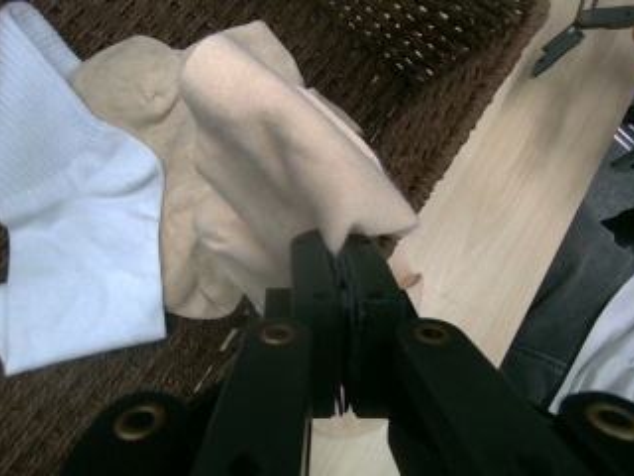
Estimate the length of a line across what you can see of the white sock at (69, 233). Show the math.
Actual span ≈ 17.8 cm
Edge pixels: (60, 38), (76, 355)
Apparent span = √((76 - 60)² + (355 - 38)²) = 317 px
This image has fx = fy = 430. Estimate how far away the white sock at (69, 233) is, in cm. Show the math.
Distance from the camera = focal length × actual span / apparent span = 430 × 17.8 / 317 = 24.1 cm
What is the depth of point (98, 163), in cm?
23.6
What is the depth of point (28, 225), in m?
0.231
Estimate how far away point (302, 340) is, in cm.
6.9
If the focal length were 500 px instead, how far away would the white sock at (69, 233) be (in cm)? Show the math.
Distance from the camera = focal length × actual span / apparent span = 500 × 17.8 / 317 = 28.1 cm
